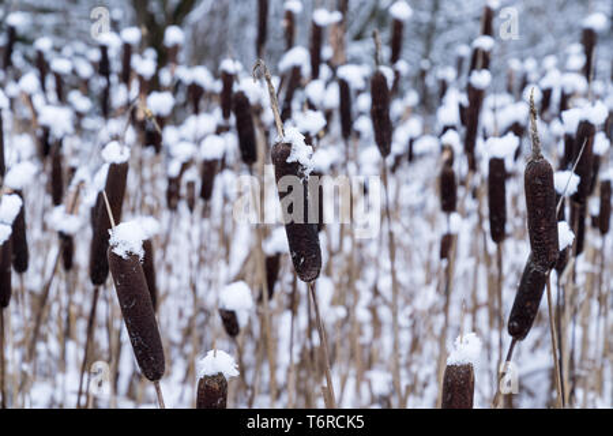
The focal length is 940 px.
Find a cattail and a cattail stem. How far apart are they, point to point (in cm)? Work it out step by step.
Cattail: at (541, 202), depth ≈ 80.3 cm
Cattail stem: at (555, 348), depth ≈ 88.6 cm
Offset across the image ≈ 13.9 cm
Depth offset = 88.6 - 80.3 = 8.3 cm
Straight-line distance = sqrt(offset across the image^2 + depth offset^2) = sqrt(13.9^2 + 8.3^2) = 16.2 cm
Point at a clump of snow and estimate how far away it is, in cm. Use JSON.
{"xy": [299, 150], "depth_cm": 76.9}
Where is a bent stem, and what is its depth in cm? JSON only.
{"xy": [324, 353], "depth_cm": 85.7}
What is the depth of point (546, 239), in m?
0.830
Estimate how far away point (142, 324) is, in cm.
78.1
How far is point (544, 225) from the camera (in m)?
0.822
